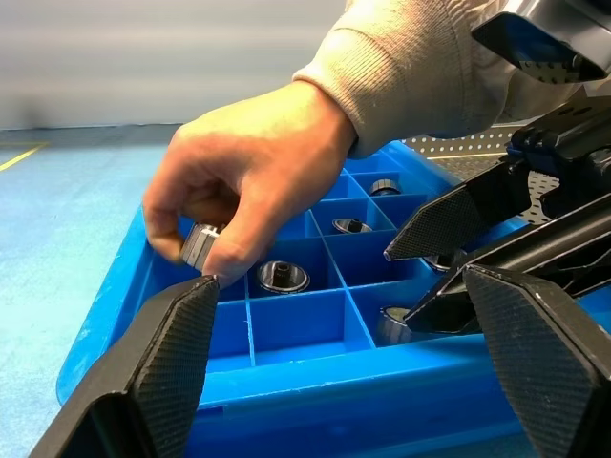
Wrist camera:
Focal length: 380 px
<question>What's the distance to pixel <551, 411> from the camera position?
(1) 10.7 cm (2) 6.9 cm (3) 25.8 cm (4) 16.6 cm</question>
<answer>2</answer>
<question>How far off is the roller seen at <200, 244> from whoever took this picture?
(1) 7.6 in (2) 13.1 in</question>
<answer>1</answer>
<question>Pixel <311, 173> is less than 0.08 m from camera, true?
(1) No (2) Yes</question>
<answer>1</answer>
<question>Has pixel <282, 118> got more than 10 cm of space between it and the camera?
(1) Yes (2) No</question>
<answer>1</answer>
